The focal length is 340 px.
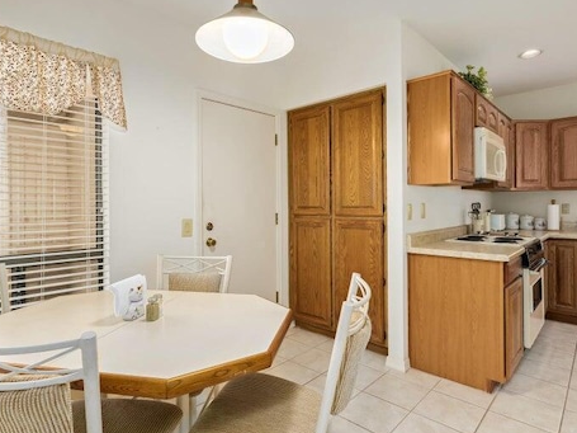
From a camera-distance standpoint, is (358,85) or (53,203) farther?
(358,85)

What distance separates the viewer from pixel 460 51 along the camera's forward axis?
308cm

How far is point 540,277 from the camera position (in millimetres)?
2851

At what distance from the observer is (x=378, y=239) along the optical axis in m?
2.75

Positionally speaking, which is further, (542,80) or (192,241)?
(542,80)

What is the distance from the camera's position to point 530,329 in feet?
8.49

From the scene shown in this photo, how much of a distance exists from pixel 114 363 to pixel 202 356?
26 cm

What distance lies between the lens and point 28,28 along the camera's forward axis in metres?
1.88

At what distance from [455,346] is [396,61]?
2.13 metres

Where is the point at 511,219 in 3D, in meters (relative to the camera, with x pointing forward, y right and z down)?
(4.20, 2.77, 0.03)

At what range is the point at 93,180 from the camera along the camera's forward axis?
2.16 m

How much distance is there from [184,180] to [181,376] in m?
1.88

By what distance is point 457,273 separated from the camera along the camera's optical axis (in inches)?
94.1

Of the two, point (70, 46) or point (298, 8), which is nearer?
point (70, 46)

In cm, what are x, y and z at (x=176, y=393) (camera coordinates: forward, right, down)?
(93, -31, 49)

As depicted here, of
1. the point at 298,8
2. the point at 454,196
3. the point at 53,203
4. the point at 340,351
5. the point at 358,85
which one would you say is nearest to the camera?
the point at 340,351

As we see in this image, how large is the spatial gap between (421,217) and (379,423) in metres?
1.58

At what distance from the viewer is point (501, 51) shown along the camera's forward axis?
10.1 feet

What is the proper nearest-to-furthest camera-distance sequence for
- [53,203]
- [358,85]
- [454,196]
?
[53,203]
[358,85]
[454,196]

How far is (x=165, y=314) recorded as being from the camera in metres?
1.52

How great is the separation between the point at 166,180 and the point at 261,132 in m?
1.16

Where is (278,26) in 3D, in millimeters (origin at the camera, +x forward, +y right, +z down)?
(1357, -41, -772)

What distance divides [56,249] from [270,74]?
2.39m
